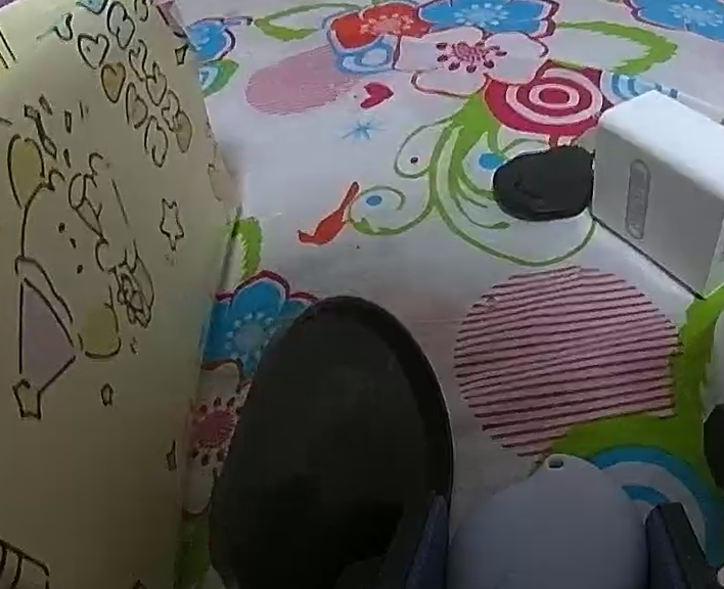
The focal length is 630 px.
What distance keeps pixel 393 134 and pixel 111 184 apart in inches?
5.07

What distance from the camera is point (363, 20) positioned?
320mm

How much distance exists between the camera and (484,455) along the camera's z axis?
5.37 inches

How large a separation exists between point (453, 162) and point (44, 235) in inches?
5.77

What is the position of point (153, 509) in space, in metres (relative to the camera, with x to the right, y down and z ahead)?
(-0.046, 0.043, 0.123)

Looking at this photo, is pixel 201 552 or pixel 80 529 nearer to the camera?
pixel 80 529

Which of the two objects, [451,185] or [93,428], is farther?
[451,185]

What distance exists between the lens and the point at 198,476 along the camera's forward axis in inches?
5.89

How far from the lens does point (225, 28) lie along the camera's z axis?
358 millimetres

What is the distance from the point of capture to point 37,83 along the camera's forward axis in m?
0.102

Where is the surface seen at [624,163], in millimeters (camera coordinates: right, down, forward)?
(68, -36, 155)

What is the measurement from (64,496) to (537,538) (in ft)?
0.277

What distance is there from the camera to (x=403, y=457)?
4.87 inches

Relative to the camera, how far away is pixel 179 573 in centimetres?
13.3

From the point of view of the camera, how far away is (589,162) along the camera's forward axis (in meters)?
0.194

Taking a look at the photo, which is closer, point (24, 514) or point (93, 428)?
point (24, 514)

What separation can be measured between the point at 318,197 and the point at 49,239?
0.122 meters

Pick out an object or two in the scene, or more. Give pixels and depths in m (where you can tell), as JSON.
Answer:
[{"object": "black oval disc", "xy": [330, 454]}, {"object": "white charger plug", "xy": [683, 193], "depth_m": 0.140}]
